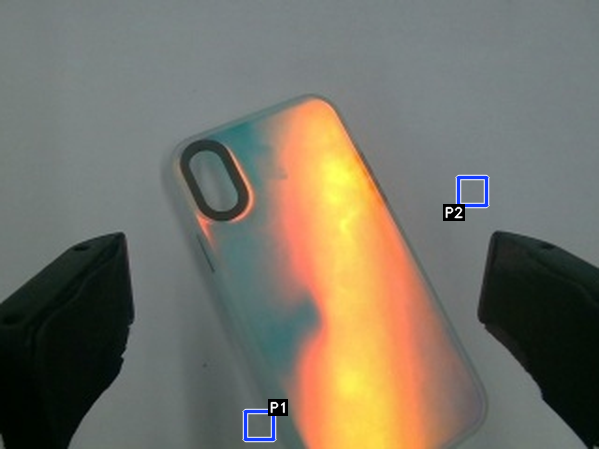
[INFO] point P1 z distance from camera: 145 millimeters
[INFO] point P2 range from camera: 189 millimeters
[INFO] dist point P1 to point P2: 134 millimeters
